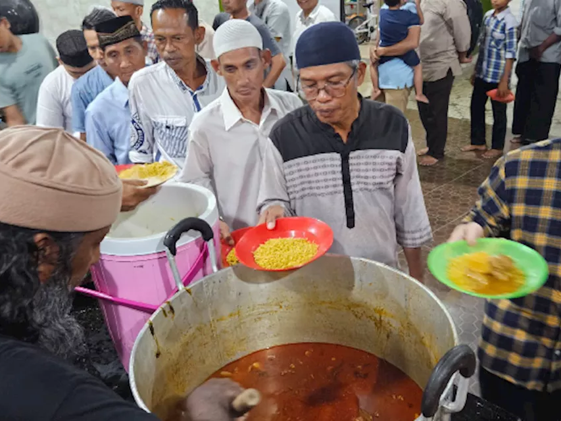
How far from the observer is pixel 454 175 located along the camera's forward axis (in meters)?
5.02

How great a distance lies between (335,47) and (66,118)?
2492mm

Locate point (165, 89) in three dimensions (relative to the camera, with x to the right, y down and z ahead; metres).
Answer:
(-0.60, -0.63, 2.65)

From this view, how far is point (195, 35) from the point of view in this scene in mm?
2657

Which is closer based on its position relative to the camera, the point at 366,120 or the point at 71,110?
the point at 366,120

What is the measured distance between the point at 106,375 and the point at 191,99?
1532mm

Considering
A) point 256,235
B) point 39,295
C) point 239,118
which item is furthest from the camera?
point 239,118

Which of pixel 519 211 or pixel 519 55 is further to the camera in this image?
pixel 519 55

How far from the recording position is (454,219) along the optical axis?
13.8 ft

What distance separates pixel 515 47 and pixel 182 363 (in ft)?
15.2

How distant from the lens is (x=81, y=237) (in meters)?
1.02

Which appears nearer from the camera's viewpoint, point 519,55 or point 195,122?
point 195,122

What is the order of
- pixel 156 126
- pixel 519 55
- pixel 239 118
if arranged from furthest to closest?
pixel 519 55
pixel 156 126
pixel 239 118

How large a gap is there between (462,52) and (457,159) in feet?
3.60

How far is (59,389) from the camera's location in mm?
868

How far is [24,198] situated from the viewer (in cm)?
90

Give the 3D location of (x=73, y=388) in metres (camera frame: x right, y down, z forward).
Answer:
(-0.36, 0.31, 0.88)

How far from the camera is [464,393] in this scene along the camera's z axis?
3.24 ft

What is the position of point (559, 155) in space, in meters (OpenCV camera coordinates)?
(0.84, -0.17, 1.52)

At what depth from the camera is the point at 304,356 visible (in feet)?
5.86

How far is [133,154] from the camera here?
2.79 m

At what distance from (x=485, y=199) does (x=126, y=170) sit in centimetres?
145

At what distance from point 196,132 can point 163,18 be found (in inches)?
26.9
